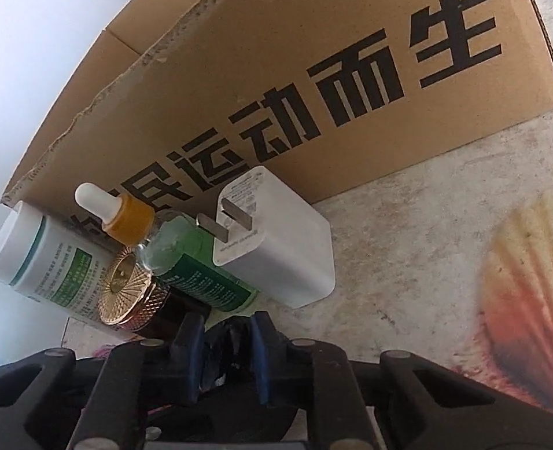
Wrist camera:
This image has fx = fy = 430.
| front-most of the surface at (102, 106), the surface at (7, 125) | surface at (102, 106) |
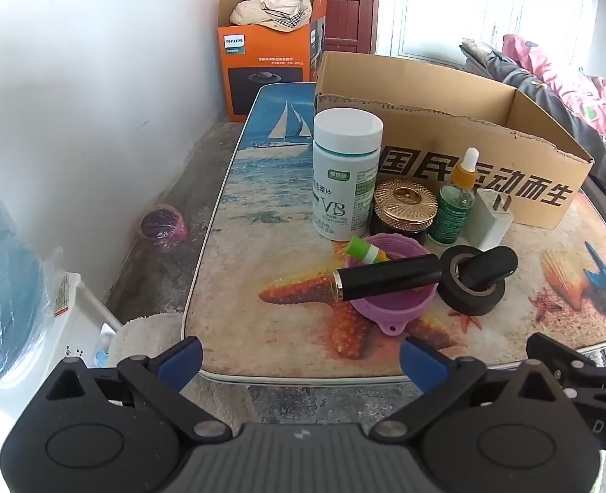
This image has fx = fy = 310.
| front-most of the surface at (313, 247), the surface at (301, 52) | surface at (313, 247) |
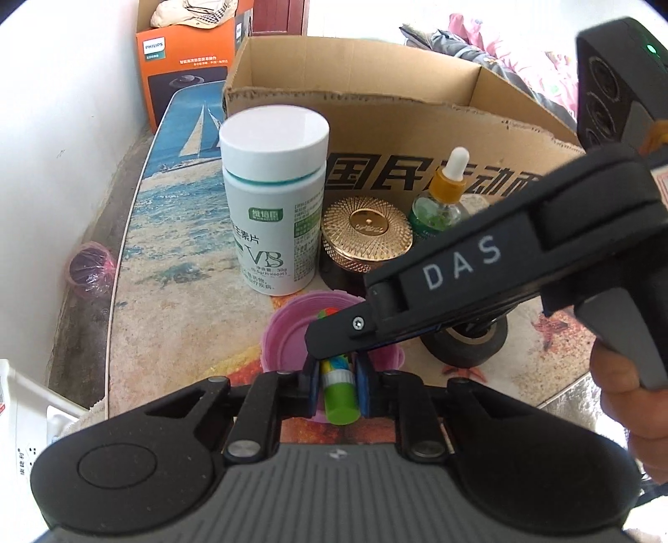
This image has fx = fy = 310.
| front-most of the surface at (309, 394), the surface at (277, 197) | surface at (309, 394) |
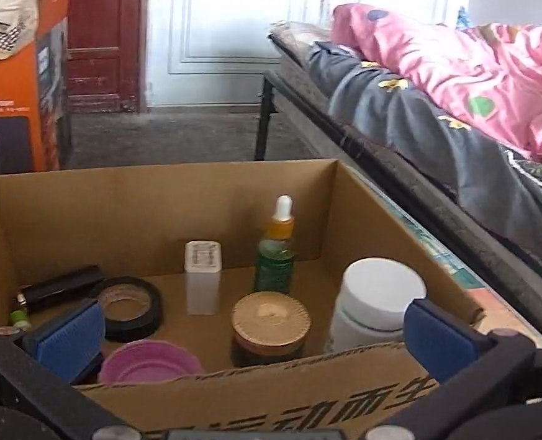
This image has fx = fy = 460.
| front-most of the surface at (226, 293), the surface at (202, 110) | surface at (226, 293) |
